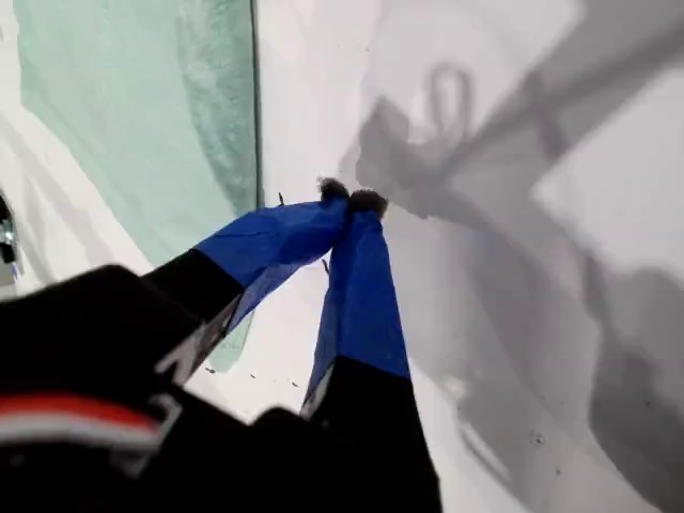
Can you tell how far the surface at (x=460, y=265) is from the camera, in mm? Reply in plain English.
From the viewpoint of this photo, the surface at (x=460, y=265) is 179 mm away.

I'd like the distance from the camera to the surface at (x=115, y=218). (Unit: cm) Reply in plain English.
The distance between the lens and the surface at (x=115, y=218) is 36.1 cm.

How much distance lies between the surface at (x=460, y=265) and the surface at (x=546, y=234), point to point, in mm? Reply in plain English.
As the crow flies, the surface at (x=460, y=265) to the surface at (x=546, y=234) is 32 mm.

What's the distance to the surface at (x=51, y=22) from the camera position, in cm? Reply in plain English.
From the lens, the surface at (x=51, y=22) is about 32.5 cm away.

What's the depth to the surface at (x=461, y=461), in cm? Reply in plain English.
From the lens, the surface at (x=461, y=461) is about 20.5 cm away.

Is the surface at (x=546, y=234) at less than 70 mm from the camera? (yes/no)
no

